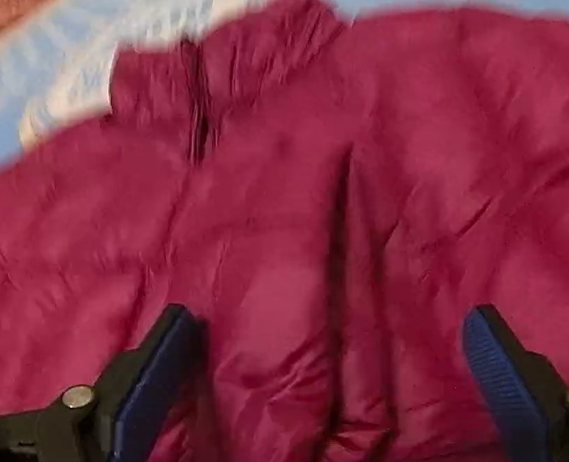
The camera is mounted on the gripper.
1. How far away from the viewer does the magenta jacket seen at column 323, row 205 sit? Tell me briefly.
Around 169 mm.
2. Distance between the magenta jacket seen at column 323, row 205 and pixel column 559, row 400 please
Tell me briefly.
About 118 mm apart.
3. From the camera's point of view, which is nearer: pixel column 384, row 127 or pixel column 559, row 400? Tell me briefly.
Closer: pixel column 559, row 400
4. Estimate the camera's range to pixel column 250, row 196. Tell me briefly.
192 mm from the camera.
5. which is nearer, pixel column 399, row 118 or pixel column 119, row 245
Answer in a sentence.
Pretty sure it's pixel column 399, row 118.
